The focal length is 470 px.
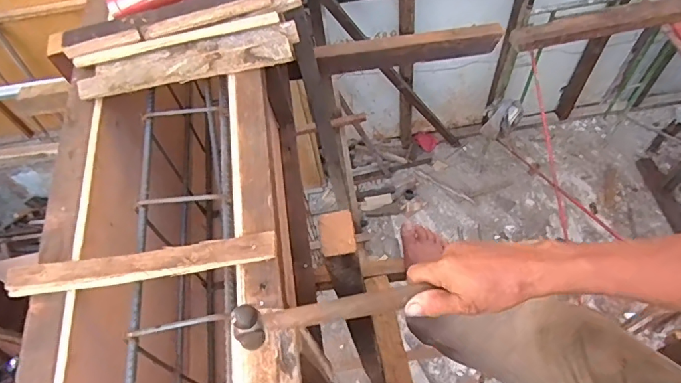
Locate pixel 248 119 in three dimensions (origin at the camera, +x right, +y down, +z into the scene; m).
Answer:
(-0.139, -0.108, 0.716)

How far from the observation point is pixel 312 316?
1.461ft

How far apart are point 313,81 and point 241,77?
61.5 cm

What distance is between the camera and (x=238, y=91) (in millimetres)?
742

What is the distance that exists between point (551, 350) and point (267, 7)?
2.182ft

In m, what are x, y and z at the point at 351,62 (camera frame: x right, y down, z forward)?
(0.034, -0.380, 1.394)

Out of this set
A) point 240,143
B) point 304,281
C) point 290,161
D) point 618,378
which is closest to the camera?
point 618,378

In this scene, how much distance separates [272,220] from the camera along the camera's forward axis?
0.619 metres

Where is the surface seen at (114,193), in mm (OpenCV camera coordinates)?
(-348, 3, 737)

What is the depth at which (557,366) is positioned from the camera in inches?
22.03

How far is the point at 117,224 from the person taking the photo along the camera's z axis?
0.727 meters

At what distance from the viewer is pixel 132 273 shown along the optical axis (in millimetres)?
591

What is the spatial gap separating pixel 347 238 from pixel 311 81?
2.494 feet

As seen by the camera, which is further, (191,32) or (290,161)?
(290,161)

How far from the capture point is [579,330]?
1.789ft

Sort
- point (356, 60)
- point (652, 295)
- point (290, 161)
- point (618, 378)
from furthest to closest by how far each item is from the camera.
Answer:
point (356, 60)
point (290, 161)
point (618, 378)
point (652, 295)

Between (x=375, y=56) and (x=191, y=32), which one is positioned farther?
(x=375, y=56)

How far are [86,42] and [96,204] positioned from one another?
27.0cm

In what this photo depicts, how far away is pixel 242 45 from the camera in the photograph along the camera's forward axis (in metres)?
0.759

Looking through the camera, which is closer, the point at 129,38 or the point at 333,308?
the point at 333,308

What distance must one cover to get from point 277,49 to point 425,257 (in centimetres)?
49.9

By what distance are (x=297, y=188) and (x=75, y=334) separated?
23.94 inches

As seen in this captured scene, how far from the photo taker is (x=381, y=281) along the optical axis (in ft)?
3.287
